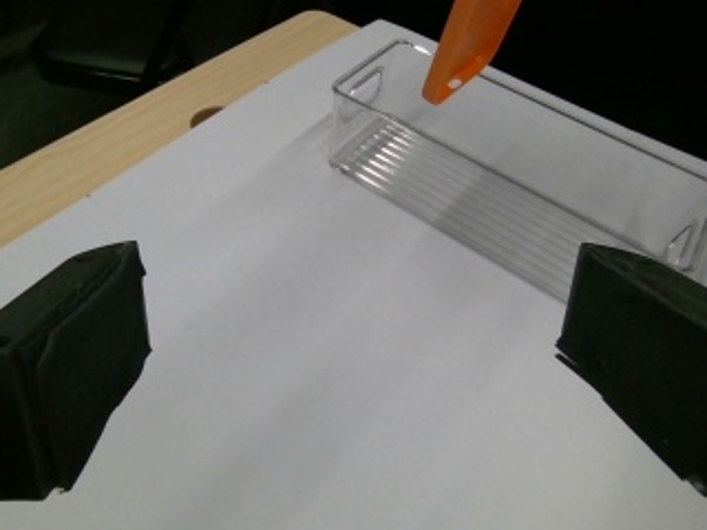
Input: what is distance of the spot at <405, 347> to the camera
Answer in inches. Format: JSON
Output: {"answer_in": 12.4}
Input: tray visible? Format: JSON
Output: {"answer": true}
